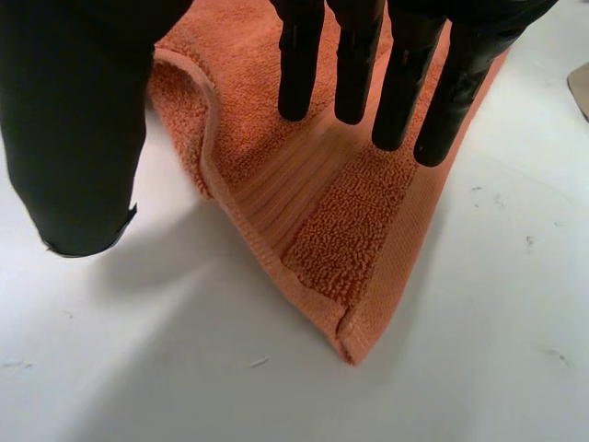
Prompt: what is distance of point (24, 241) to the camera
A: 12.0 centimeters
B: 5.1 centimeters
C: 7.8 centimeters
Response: A

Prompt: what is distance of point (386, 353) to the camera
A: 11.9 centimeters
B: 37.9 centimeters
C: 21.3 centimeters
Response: A

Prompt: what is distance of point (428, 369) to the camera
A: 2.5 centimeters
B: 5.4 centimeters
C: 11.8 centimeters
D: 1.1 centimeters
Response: C

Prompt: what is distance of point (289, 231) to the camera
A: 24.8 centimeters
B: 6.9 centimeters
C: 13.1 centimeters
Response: C

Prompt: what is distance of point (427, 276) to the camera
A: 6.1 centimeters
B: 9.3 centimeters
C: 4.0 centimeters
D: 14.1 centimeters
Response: D

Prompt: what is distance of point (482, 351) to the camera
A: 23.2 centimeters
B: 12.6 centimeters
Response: B

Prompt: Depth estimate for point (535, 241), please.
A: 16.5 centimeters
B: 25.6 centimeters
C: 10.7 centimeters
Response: A

